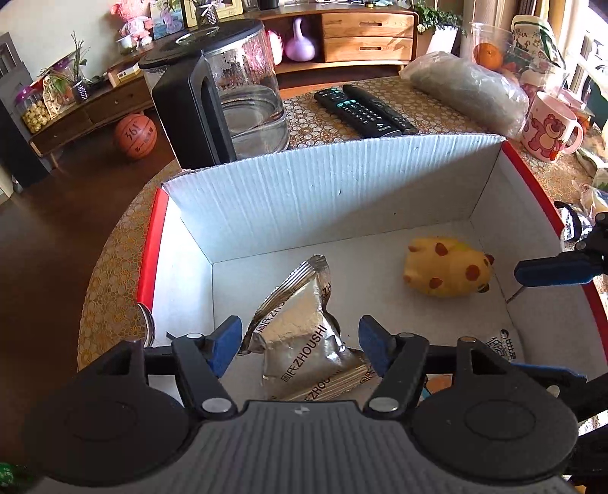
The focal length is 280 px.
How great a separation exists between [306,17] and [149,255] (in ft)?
5.048

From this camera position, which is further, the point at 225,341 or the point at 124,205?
the point at 124,205

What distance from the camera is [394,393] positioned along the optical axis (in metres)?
0.062

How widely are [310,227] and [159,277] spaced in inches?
5.33

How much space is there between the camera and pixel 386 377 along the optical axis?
0.073 m

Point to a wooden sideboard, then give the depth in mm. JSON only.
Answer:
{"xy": [364, 38], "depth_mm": 1144}

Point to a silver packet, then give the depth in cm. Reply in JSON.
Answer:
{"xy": [304, 334], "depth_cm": 18.1}

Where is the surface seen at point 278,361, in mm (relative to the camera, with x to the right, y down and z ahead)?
(-14, 70, 176)

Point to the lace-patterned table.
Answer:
(322, 117)

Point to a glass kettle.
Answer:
(235,98)

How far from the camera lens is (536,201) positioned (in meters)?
0.154

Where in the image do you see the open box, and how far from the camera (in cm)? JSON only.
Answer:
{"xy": [342, 182], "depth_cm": 21.1}

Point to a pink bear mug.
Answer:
[551, 129]

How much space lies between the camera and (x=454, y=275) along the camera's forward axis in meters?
0.190

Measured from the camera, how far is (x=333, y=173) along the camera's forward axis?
203mm

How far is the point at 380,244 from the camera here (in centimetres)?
26.4

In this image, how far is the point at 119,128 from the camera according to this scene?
3.463 feet

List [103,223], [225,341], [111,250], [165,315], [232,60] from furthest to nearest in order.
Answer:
[103,223]
[111,250]
[232,60]
[165,315]
[225,341]

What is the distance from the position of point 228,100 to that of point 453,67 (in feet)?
1.289

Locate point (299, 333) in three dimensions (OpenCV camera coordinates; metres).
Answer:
(-0.001, 0.052, 0.181)

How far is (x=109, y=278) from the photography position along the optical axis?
0.281m

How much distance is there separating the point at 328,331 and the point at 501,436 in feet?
0.480
